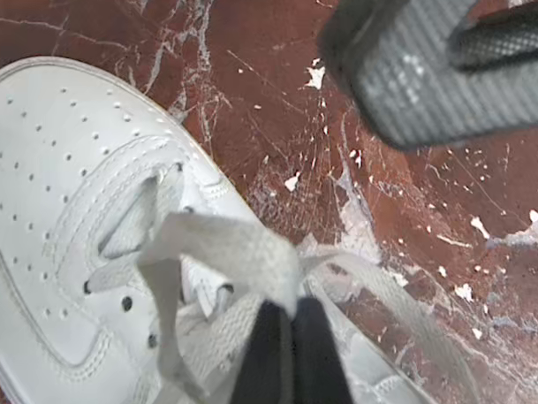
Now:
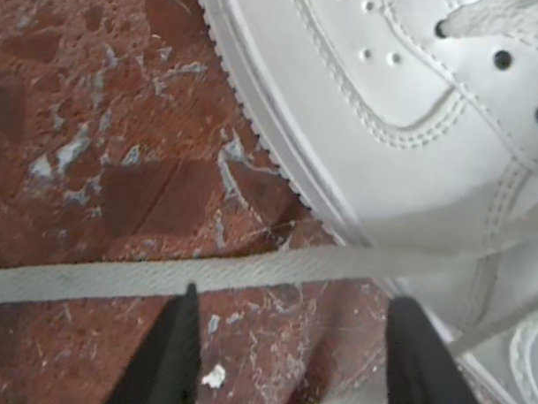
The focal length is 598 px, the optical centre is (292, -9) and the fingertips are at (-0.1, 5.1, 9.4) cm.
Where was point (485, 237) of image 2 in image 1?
out of view
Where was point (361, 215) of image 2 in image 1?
out of view
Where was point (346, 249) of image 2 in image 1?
out of view
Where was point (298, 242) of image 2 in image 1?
out of view
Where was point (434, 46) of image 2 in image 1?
[84, 300]
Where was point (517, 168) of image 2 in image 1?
[142, 383]
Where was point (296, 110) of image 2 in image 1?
[11, 364]
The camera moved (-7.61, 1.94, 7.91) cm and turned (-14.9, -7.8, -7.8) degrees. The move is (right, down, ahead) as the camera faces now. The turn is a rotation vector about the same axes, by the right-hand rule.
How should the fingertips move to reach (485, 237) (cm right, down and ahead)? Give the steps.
In image 1: out of view, so can't triangulate
Depth by eye: about 12.7 cm
Right of the camera: about 4.1 cm
Down from the camera: about 4.9 cm
From the fingertips = (right, down, depth) - fingertips = (4.1, 4.9, 12.7) - (-0.1, 5.1, 9.4) = (4.2, -0.2, 3.3) cm
Would closing now pinch that exact spot? no
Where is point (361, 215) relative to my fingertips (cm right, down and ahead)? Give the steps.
In image 1: out of view, so can't triangulate
Depth by eye: about 14.7 cm
Right of the camera: about 1.7 cm
Down from the camera: about 5.1 cm
From the fingertips = (right, down, depth) - fingertips = (1.7, 5.1, 14.7) - (-0.1, 5.1, 9.4) = (1.8, 0.0, 5.3) cm
Would closing now pinch that exact spot? no
